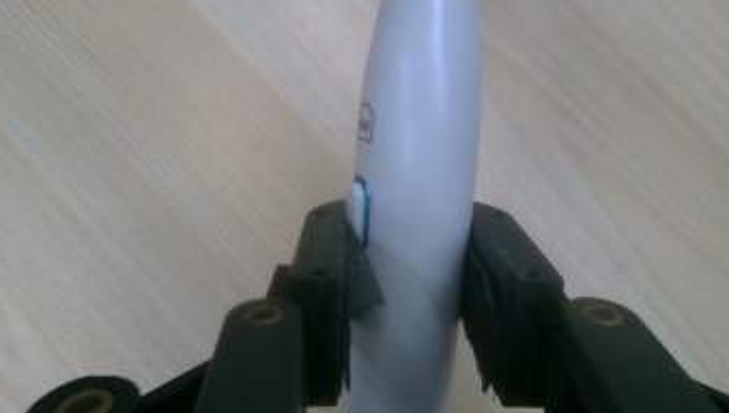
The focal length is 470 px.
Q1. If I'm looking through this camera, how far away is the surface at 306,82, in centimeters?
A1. 17.3 cm

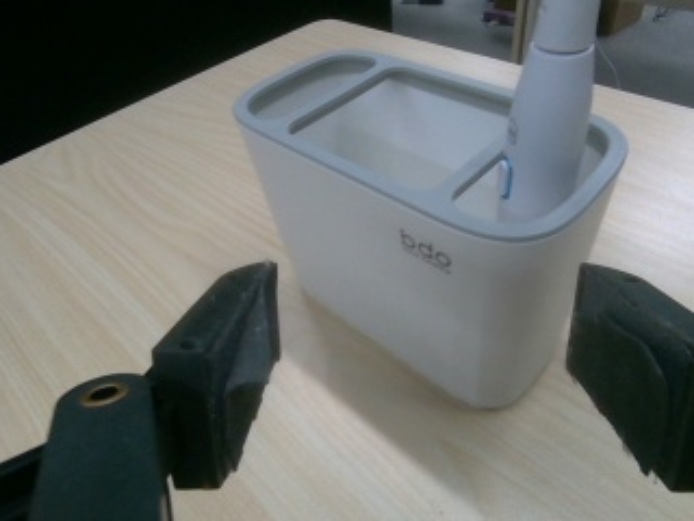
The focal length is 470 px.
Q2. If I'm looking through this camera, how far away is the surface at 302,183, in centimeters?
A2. 18.6 cm

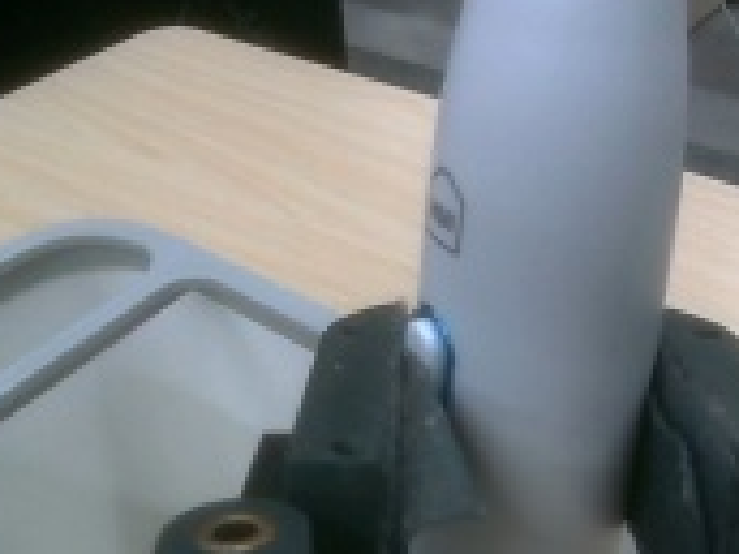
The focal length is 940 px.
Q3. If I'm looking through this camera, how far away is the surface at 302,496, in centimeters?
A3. 7.5 cm

